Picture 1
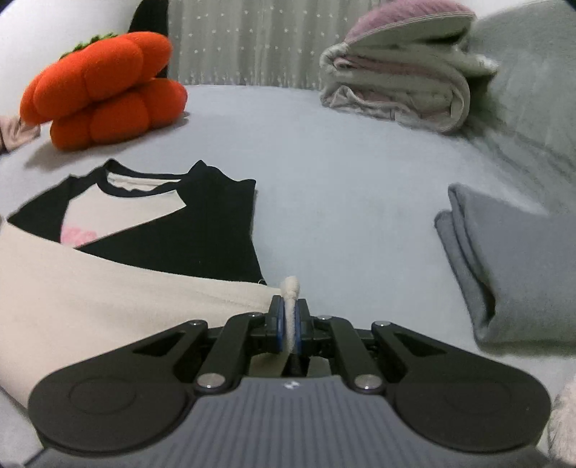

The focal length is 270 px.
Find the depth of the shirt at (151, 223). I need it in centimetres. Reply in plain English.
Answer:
It's about 21.7 cm away.
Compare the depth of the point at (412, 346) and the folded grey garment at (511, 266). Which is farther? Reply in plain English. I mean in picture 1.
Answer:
The more distant is the folded grey garment at (511, 266).
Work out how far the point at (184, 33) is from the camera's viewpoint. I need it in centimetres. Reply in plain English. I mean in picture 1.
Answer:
Looks like 174.7 cm.
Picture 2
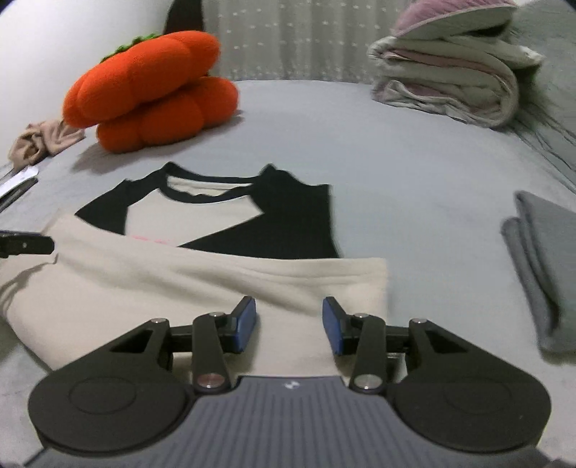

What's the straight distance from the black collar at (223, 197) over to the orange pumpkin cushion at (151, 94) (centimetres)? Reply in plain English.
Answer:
Around 30.4 cm.
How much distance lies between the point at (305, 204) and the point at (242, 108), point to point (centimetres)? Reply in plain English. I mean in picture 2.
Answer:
That's roughly 54.9 cm.
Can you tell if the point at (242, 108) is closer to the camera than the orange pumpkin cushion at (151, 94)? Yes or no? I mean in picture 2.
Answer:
no
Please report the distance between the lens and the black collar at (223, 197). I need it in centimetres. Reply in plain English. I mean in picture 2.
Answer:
Looks like 28.3 cm.
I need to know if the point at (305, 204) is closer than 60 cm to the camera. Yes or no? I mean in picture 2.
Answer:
yes
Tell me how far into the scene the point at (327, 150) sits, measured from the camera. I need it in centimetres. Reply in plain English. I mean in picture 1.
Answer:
41.6 cm, roughly.
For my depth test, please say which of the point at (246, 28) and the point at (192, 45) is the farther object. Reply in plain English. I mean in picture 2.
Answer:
It would be the point at (246, 28).
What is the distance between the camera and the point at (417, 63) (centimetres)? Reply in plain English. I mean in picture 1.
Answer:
Its depth is about 62.2 cm.
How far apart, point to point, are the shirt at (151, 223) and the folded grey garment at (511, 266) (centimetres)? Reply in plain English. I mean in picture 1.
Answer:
30.3 cm or so.
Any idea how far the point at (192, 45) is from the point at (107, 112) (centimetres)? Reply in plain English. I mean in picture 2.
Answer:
About 20.0 cm apart.
